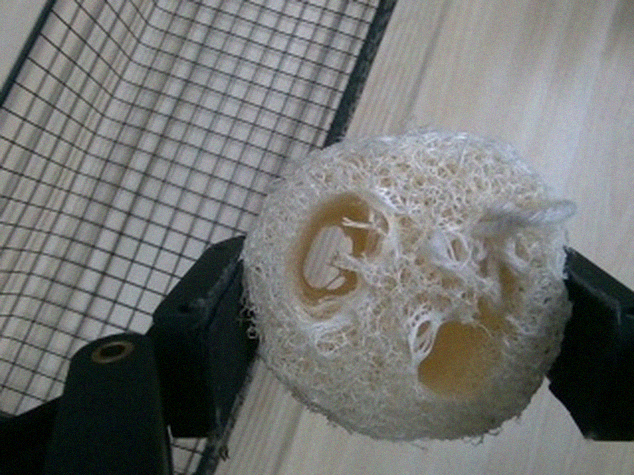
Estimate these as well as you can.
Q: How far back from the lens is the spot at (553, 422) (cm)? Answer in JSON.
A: {"value_cm": 24.6}
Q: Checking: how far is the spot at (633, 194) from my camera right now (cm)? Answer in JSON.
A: {"value_cm": 26.1}
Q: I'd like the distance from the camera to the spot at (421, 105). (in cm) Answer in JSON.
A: {"value_cm": 27.3}
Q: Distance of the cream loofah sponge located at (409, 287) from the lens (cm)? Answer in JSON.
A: {"value_cm": 7.5}
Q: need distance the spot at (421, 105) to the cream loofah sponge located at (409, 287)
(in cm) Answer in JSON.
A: {"value_cm": 22.4}
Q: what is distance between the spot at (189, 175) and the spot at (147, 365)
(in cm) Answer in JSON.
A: {"value_cm": 22.3}
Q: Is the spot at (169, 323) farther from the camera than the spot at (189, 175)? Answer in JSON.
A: {"value": false}
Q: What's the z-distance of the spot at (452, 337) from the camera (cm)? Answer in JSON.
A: {"value_cm": 8.0}
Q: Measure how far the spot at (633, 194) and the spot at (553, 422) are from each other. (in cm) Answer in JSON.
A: {"value_cm": 15.2}
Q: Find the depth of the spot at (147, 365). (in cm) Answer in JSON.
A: {"value_cm": 6.4}
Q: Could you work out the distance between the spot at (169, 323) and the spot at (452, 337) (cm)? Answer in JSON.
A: {"value_cm": 5.0}
